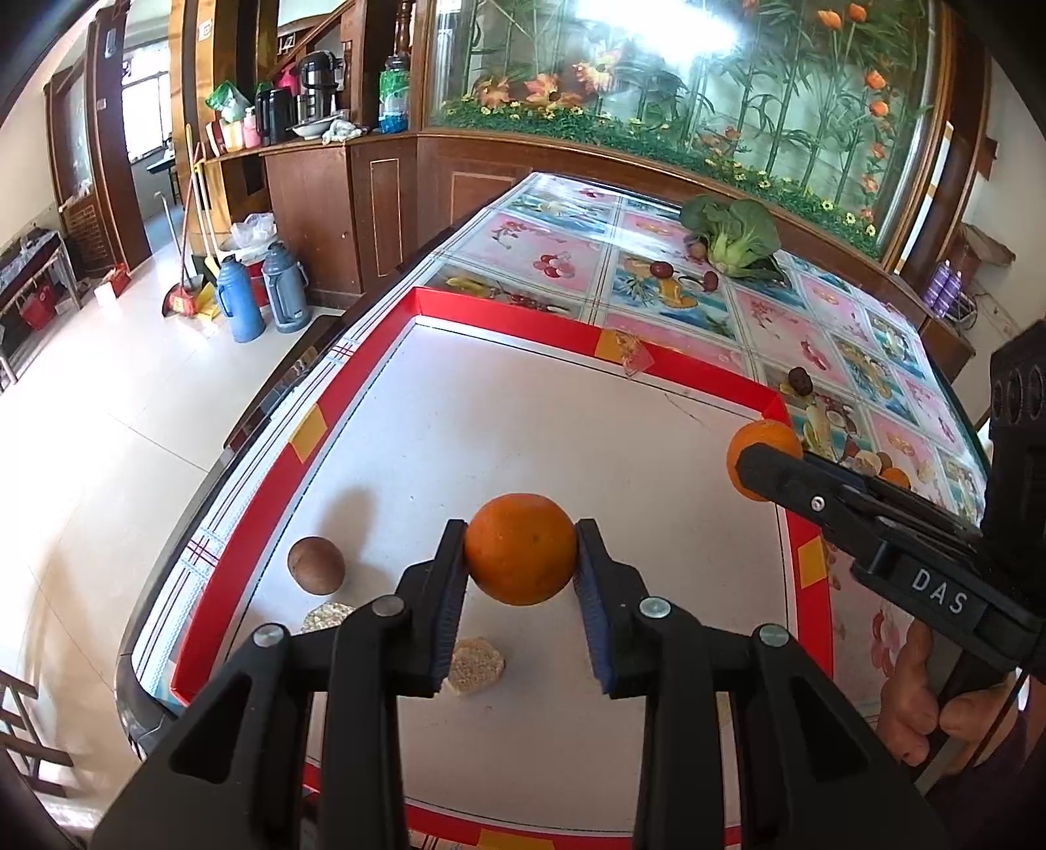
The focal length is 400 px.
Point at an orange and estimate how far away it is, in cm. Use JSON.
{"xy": [521, 547], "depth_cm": 9.9}
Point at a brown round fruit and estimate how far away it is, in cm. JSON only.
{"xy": [314, 559], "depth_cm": 13.3}
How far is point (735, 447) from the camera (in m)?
0.150
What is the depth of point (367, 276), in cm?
141.3
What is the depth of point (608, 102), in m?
0.940
